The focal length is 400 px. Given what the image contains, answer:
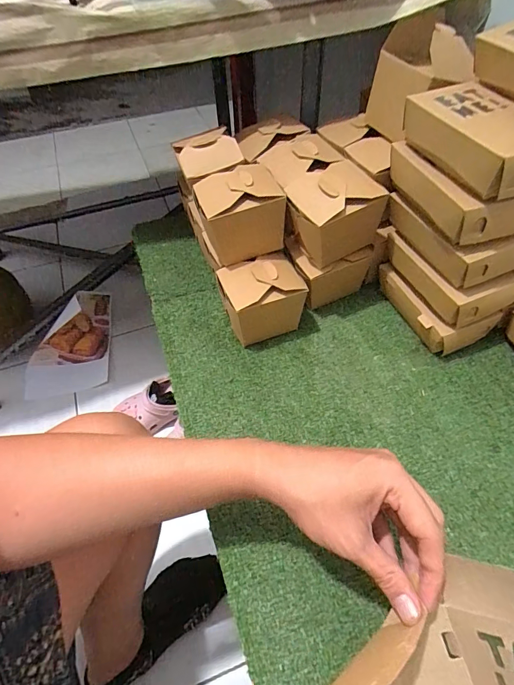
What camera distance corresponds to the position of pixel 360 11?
51.0 cm

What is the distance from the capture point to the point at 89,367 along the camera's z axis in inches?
43.99

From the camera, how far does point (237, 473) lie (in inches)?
12.42

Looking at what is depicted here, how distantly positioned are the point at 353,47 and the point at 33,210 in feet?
4.809

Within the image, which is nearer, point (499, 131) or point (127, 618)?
point (499, 131)

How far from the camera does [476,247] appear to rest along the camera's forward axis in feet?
1.389

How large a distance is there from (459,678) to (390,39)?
2.150ft

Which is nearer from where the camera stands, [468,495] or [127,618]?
[468,495]

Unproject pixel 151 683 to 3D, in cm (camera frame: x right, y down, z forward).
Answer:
(-17.4, 56.1, 66.5)

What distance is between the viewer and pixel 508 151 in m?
0.353

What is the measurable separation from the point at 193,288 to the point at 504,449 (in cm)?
47.0

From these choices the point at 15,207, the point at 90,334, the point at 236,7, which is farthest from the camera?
the point at 15,207

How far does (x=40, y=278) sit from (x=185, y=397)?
110.5 cm

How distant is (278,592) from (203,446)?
163 millimetres

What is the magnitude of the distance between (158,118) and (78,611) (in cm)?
246.8

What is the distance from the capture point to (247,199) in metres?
0.470

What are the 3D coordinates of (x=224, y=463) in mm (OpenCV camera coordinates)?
(-26, 97, 324)

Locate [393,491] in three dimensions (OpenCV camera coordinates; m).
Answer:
(0.101, 0.110, 0.297)

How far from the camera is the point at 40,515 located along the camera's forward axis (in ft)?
1.014

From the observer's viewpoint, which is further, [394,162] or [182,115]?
[182,115]

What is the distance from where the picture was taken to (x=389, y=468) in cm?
30.1

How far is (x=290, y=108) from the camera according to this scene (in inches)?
29.18

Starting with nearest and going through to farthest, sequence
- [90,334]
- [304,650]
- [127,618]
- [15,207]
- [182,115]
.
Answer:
1. [304,650]
2. [127,618]
3. [90,334]
4. [15,207]
5. [182,115]
